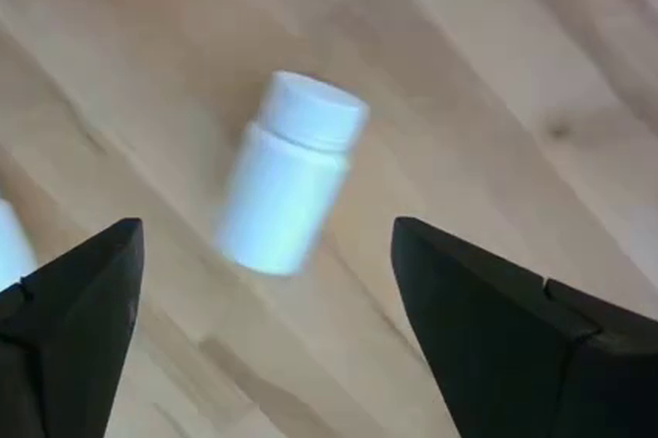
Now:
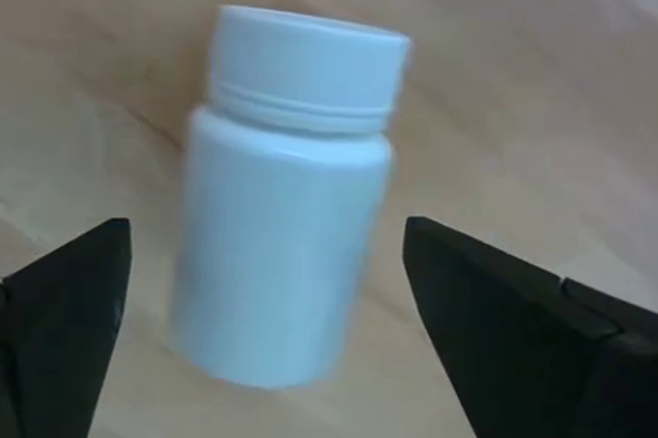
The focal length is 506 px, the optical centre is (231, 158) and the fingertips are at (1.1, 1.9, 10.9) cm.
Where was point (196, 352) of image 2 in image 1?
[229, 247]
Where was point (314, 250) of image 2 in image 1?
[297, 205]
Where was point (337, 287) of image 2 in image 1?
[306, 228]
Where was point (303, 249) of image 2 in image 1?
[292, 203]
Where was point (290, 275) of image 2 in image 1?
[283, 215]
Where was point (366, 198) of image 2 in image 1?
[328, 184]
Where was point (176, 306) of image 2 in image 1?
[221, 222]
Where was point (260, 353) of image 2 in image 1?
[262, 254]
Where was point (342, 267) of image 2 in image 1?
[310, 218]
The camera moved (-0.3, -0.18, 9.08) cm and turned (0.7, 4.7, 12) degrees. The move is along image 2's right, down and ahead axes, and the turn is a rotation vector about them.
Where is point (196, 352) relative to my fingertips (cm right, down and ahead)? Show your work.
Same point in image 1: (229, 247)
Lens distortion: small
Corrected for the turn = (229, 247) rotated by (-0.7, -4.7, -12) degrees = (207, 256)
Parallax in y = 256 − 352 = -96 px
Pixels from centre = 256 − 158 = 98 px
Depth = (focal length × move down − pixels from centre × move ahead) / parallax = (506 × (-0.18) − 98 × 9.08) / (-96) = (-91.08 − 889.84) / (-96) = -980.92 / (-96) = 10.2 cm
Right of the camera = (x − centre x) × depth / focal length = (196 − 231) × 10.2 / 506 = -0.7 cm
Down from the camera = (y − centre y) × depth / focal length = (352 − 158) × 10.2 / 506 = 3.9 cm
From the fingertips = (right, down, depth) − fingertips = (-0.7, 3.9, 10.2) − (1.1, 1.9, 10.9) = (-1.8, 2.0, -0.7) cm
Would the fingertips close on that exact spot? maybe
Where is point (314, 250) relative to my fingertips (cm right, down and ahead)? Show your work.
Same point in image 1: (297, 205)
Lens distortion: small
Corrected for the turn = (297, 205) rotated by (-0.7, -4.7, -12) degrees = (264, 200)
Parallax in x = 264 − 314 = -50 px
Pixels from centre = 264 − 231 = 33 px
Depth = (focal length × move right − pixels from centre × move ahead) / parallax = (506 × (-0.3) − 33 × 9.08) / (-50) = (-151.8 − 299.64) / (-50) = -451.44 / (-50) = 9.0 cm
Right of the camera = (x − centre x) × depth / focal length = (314 − 231) × 9.0 / 506 = 1.5 cm
Down from the camera = (y − centre y) × depth / focal length = (250 − 158) × 9.0 / 506 = 1.6 cm
From the fingertips = (right, down, depth) − fingertips = (1.5, 1.6, 9.0) − (1.1, 1.9, 10.9) = (0.4, -0.3, -1.9) cm
Would the fingertips close on that exact spot? yes
